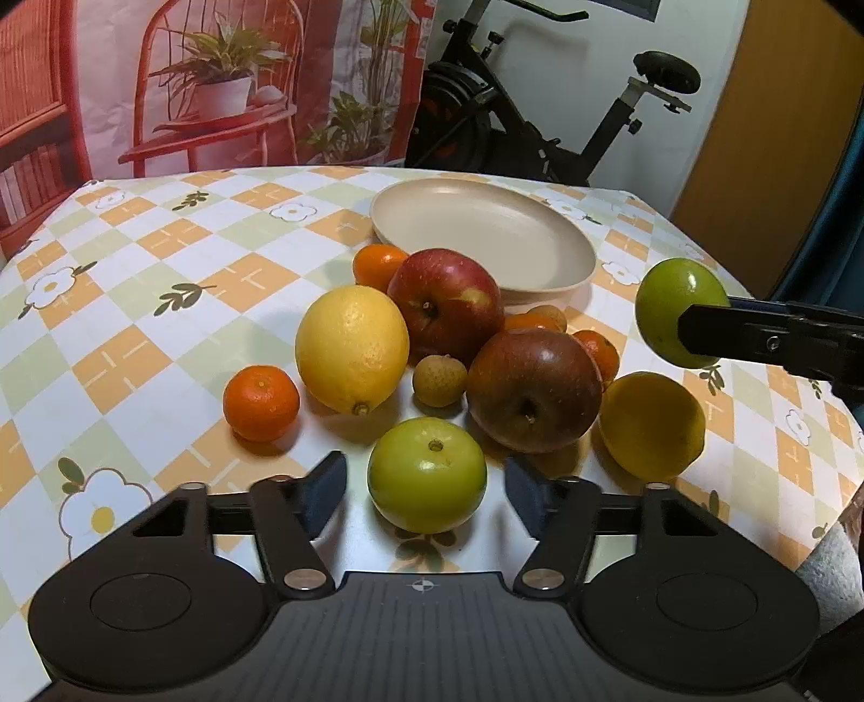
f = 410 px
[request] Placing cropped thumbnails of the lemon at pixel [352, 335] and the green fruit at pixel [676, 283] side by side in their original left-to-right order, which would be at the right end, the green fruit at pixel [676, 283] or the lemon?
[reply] The green fruit.
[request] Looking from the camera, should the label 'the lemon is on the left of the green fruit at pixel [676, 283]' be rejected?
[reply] No.
